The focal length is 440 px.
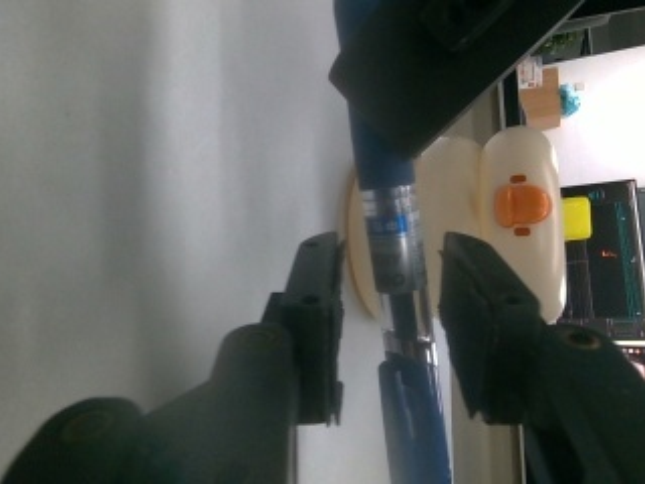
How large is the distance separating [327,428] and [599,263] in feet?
5.87

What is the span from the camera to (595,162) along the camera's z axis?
3533mm

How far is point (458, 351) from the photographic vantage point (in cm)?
8.3

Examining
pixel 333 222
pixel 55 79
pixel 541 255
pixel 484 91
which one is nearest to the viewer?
pixel 484 91

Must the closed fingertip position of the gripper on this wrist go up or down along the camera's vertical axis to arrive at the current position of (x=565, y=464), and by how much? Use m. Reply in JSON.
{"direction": "down", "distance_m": 0.023}

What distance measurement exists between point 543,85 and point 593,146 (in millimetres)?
1235

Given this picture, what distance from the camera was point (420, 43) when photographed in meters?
0.07

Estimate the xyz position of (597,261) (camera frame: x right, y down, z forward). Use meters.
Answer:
(1.071, 0.074, 1.623)

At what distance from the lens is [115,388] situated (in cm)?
10.0

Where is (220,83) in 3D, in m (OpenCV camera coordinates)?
(-0.031, -0.050, 0.139)

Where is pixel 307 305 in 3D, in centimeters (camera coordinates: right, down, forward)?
(-0.2, 1.1, 7.4)

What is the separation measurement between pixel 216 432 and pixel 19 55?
8.0cm

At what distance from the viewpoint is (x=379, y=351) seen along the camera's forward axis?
0.25m

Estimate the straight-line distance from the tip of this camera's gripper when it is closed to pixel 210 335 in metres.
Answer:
0.06

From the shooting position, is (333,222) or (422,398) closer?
(422,398)

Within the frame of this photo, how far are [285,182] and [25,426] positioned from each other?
112 millimetres

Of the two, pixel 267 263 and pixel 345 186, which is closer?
pixel 267 263

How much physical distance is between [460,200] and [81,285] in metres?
0.15

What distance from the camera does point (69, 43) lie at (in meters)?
0.10

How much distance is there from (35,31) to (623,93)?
172.74 inches

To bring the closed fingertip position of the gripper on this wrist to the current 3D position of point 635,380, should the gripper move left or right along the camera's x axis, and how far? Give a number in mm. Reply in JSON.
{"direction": "right", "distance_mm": 26}

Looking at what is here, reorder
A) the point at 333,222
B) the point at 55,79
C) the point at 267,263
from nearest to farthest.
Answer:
the point at 55,79, the point at 267,263, the point at 333,222

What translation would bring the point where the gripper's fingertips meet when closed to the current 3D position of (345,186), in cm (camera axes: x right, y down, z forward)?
(-0.5, -3.5, 11.3)

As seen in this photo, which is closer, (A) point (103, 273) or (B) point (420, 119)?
(B) point (420, 119)

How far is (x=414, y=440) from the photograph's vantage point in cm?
9.3

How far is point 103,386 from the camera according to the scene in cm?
9.7

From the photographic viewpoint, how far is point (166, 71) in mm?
119
